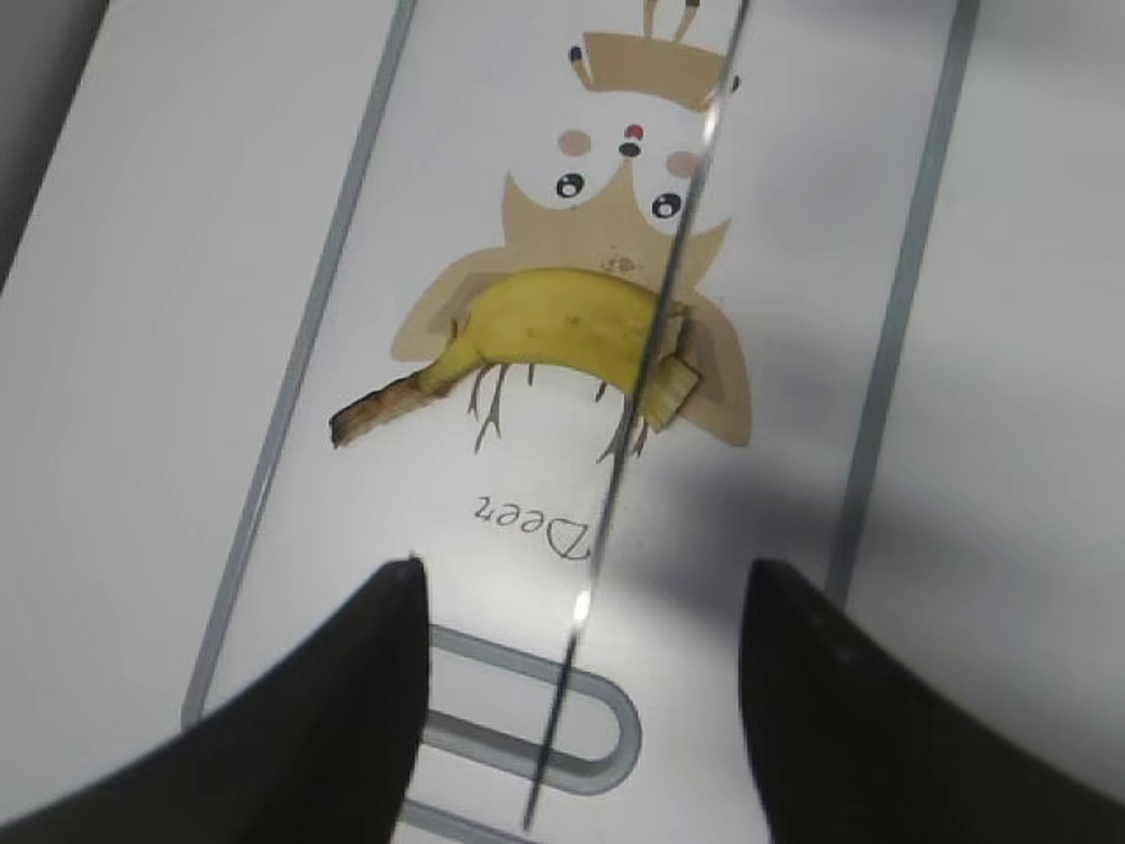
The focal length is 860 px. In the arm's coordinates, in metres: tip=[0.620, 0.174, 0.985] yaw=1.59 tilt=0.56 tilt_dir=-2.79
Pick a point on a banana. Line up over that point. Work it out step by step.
Banana: pixel (580, 320)
Spot straight below the gripper: (684, 581)
Gap right in the picture ≈ -0.031 m
Gap up in the picture ≈ 0.089 m
Picture right, in the arm's axes = (cos(yaw), sin(yaw)) = (cos(1.59), sin(1.59)) = (-0.019, 1.000)
Picture up, in the arm's axes = (-sin(yaw), cos(yaw)) = (-1.000, -0.019)
Move = gap right · picture right + gap up · picture up = -0.031 · (-0.019, 1.000) + 0.089 · (-1.000, -0.019) = (-0.088, -0.033) m
New position = tip + move = (0.620, 0.174) + (-0.088, -0.033) = (0.532, 0.141) m
Length of the move = √((-0.088)² + (-0.033)²) = 0.094 m
Lined up to begin with (within 0.02 m)? 0.094 ≥ 0.02, so no
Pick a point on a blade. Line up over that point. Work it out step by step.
Blade: pixel (716, 113)
Spot straight below the gripper: (684, 581)
Gap right in the picture ≈ 0.015 m
Gap up in the picture ≈ 0.176 m
Picture right, in the arm's axes = (cos(yaw), sin(yaw)) = (cos(1.59), sin(1.59)) = (-0.019, 1.000)
Picture up, in the arm's axes = (-sin(yaw), cos(yaw)) = (-1.000, -0.019)
Move = gap right · picture right + gap up · picture up = 0.015 · (-0.019, 1.000) + 0.176 · (-1.000, -0.019) = (-0.176, 0.012) m
New position = tip + move = (0.620, 0.174) + (-0.176, 0.012) = (0.444, 0.186) m
Length of the move = √((-0.176)² + 0.012²) = 0.176 m
Lined up to begin with (within 0.02 m)? 0.176 ≥ 0.02, so no
